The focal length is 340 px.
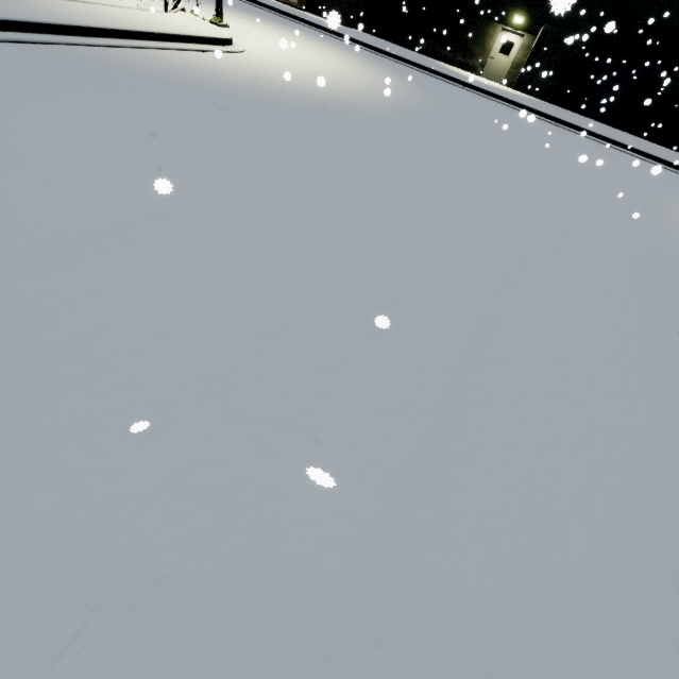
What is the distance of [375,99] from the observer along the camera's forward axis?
35.9 ft

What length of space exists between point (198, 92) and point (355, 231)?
5503 millimetres

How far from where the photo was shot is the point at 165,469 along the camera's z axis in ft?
6.94

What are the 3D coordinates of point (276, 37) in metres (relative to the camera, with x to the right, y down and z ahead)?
(-2.70, -13.03, 14.72)

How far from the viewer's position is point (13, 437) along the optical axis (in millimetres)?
2044

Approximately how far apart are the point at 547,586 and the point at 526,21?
95.0 feet

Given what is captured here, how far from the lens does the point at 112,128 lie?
16.8 ft

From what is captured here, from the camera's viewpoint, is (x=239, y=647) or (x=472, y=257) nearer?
(x=239, y=647)

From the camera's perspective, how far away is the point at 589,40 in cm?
1953

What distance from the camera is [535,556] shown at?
7.47 feet

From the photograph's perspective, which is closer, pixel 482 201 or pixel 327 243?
pixel 327 243

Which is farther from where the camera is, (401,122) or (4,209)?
(401,122)

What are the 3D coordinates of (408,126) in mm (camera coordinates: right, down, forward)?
(1939, -5943, 9523)

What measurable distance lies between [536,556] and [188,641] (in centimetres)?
215

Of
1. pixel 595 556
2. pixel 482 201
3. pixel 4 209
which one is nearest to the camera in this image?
pixel 595 556

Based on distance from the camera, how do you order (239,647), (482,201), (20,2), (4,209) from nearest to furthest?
(239,647), (4,209), (482,201), (20,2)

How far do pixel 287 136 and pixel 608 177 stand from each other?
36.0 feet

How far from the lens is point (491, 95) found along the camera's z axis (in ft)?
57.7

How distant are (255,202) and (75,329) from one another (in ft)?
9.21

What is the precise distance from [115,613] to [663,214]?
549 inches

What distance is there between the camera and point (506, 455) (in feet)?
9.13

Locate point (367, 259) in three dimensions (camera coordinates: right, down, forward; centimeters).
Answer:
(35, -101, 431)

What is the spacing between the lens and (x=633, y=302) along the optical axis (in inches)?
209
